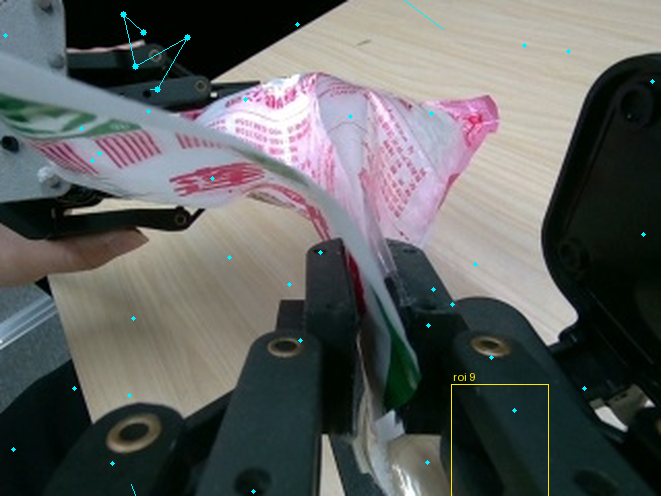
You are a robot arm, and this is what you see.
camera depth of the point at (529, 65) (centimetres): 37.8
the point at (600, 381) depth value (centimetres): 12.9
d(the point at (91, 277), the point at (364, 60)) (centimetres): 32.5
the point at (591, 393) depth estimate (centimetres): 12.9
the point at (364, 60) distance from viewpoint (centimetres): 45.3
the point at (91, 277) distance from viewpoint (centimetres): 34.5
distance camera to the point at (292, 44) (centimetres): 52.4
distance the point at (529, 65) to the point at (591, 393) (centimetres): 33.0
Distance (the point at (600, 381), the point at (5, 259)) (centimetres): 24.2
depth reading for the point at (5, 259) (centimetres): 20.3
